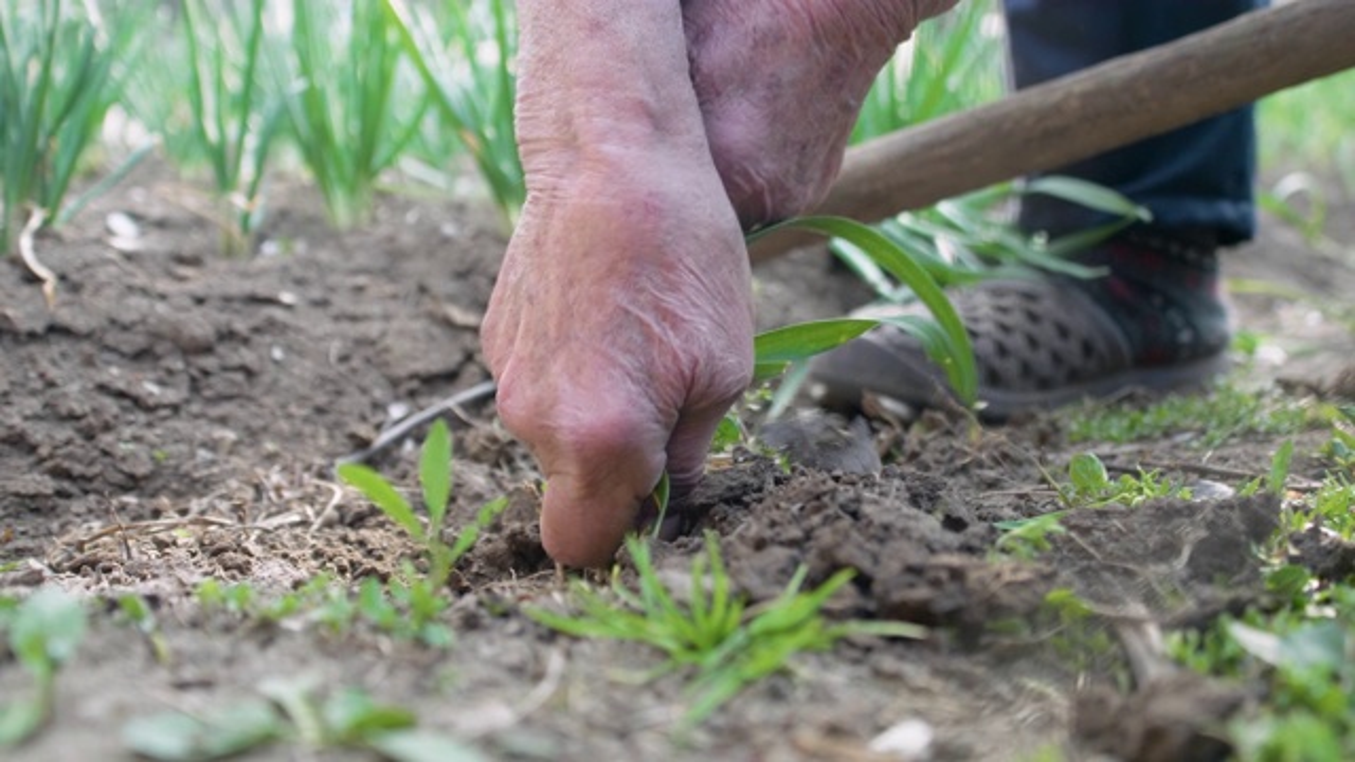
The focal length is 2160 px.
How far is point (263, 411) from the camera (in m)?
1.216
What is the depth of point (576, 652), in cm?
78.1
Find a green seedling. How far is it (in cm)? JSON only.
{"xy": [712, 623], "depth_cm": 76.8}
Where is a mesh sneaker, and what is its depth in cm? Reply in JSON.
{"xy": [1061, 335], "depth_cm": 130.0}
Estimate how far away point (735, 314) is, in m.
0.894
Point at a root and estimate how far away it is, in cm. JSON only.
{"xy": [34, 259], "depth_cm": 123.0}
